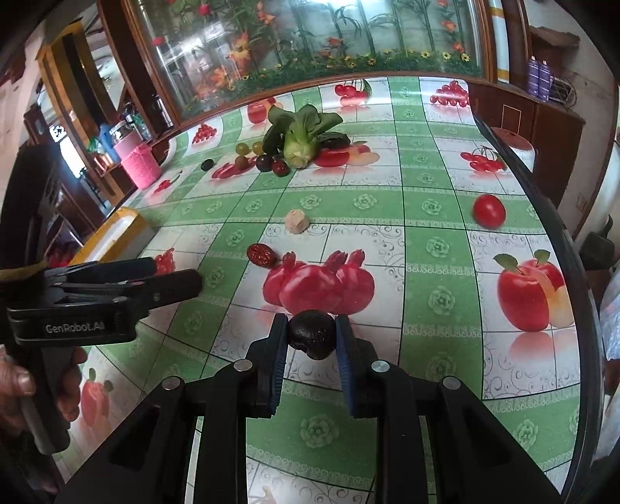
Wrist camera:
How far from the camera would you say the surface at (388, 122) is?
Approximately 343 mm
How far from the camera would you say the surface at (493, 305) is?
Approximately 128 mm
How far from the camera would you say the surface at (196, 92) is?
Approximately 1053 mm
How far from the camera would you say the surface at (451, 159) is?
Approximately 245 mm
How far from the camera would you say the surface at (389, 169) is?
Approximately 256 mm
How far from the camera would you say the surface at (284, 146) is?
Approximately 297 mm
